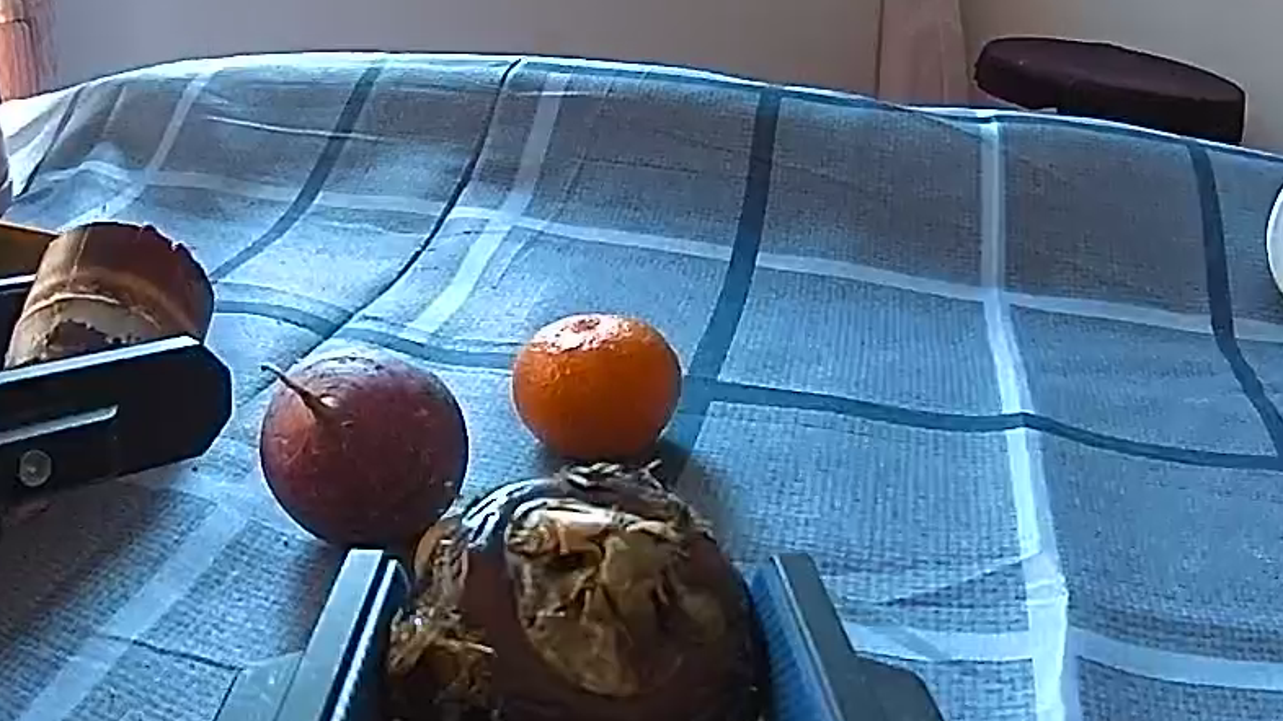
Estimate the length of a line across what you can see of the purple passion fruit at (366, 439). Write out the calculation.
Physical size ≈ 4.9 cm
Edge pixels: (326, 543), (399, 358)
Apparent size = √((399 − 326)² + (543 − 358)²) = 199 px
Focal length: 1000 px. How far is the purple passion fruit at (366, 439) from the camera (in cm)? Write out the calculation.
Depth = focal length × physical size / apparent size = 1000 × 4.9 / 199 = 24.6 cm
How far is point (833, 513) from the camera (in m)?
0.262
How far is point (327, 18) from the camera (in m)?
1.387
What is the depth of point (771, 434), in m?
0.297
